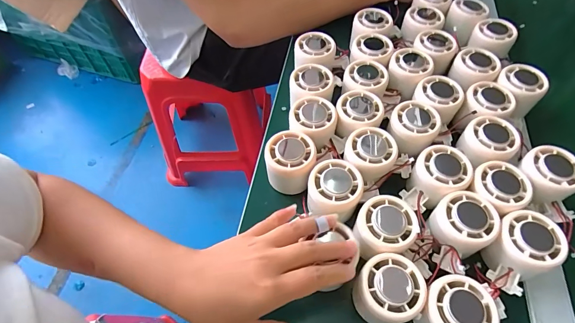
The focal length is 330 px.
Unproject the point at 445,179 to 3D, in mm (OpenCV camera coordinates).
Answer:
(161, 18, 337)

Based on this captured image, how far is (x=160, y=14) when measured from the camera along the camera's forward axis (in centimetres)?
72.5

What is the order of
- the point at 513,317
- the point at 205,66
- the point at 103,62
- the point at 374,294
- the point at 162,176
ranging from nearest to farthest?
the point at 374,294 → the point at 513,317 → the point at 205,66 → the point at 162,176 → the point at 103,62

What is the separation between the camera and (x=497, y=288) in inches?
12.00

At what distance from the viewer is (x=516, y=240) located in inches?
12.02

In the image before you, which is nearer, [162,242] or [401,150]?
[162,242]

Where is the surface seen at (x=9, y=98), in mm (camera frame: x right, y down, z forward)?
(-1253, -285, 1500)

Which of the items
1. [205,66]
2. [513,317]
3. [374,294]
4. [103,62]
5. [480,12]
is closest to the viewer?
[374,294]

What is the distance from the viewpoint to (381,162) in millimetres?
348

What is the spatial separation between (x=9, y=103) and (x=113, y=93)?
46.1 cm

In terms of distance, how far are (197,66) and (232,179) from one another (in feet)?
1.700

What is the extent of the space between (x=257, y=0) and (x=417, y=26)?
241 millimetres

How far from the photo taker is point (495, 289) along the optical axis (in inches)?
12.01

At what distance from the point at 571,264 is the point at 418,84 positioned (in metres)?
0.705

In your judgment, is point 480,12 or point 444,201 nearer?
point 444,201

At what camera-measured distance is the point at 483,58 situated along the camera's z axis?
430 mm

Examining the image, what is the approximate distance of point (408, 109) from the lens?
1.268 ft

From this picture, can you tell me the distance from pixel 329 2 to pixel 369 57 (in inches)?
5.12

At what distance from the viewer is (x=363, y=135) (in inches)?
14.33

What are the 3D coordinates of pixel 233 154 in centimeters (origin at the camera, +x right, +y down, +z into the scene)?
(-17.6, -2.3, 109.0)

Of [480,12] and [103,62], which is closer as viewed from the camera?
[480,12]

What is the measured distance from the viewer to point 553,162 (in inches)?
13.58

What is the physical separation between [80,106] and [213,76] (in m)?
1.118
